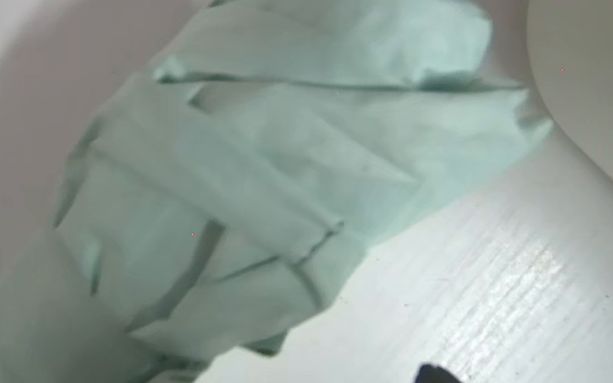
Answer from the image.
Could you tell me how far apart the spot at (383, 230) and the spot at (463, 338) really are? About 99 mm.
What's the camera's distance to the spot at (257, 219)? About 91 mm.
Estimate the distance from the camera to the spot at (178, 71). About 94 mm.
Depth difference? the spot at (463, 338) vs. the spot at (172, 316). About 86 mm.
